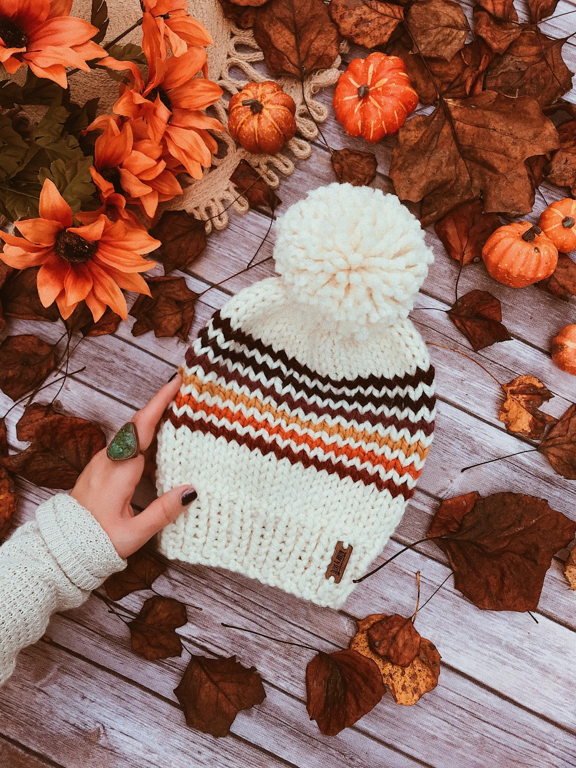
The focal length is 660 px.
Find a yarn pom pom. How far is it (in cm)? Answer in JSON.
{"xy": [352, 253], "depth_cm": 51.7}
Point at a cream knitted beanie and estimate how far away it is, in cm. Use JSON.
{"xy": [308, 402], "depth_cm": 61.4}
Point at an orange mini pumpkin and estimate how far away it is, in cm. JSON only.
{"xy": [374, 97], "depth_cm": 62.9}
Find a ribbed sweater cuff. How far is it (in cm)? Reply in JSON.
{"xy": [78, 541], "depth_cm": 57.7}
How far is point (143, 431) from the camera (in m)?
0.615
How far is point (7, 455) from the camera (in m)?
0.666
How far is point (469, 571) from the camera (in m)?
0.657
